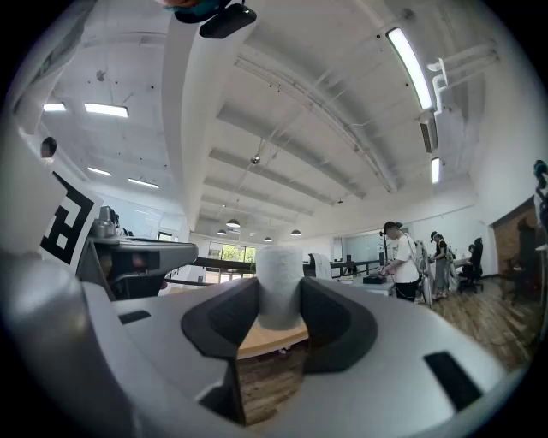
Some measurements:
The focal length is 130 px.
nearest to cam (the surface at column 375, row 162|the surface at column 223, row 157) = the surface at column 375, row 162
the surface at column 276, row 134 camera distance = 8.4 feet
depth to the surface at column 279, row 201 = 19.1 feet
the surface at column 378, row 279 camera depth = 4.2 feet
camera-to-surface at column 326, row 275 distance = 4.6 feet
the surface at column 324, row 153 z-depth = 9.7 feet
